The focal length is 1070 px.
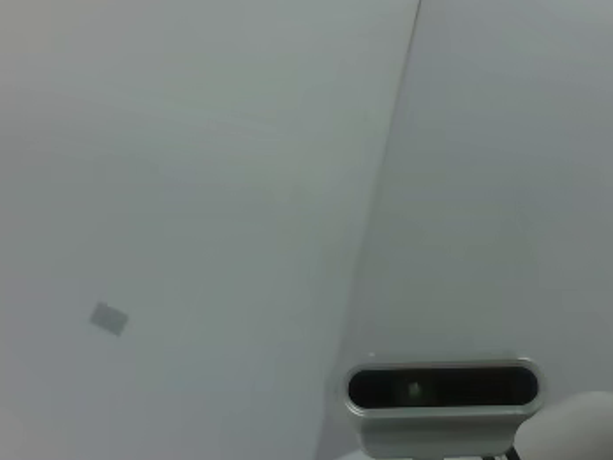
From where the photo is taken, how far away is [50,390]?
2.838 feet

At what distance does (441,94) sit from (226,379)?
0.416 meters

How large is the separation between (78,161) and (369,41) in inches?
10.14

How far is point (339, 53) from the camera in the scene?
0.887 m

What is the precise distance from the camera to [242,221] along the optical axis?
879 millimetres

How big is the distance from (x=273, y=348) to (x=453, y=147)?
13.89 inches

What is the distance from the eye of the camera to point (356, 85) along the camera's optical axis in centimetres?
89.2

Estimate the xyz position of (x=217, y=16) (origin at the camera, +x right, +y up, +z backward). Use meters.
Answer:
(-0.072, 0.173, -0.871)

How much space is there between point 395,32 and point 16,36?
0.308 meters

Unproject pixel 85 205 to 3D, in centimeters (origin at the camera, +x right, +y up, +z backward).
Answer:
(-18.0, 2.0, -86.7)

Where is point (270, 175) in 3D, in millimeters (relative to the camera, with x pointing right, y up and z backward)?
(-30, 45, -882)

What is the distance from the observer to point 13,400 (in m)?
0.863

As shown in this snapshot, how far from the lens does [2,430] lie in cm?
86.2

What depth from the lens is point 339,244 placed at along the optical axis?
0.892 meters

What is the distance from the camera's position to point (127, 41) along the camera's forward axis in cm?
86.7

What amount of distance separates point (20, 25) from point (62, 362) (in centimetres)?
27.4

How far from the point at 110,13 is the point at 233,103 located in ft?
0.400

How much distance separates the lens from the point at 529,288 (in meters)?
1.138
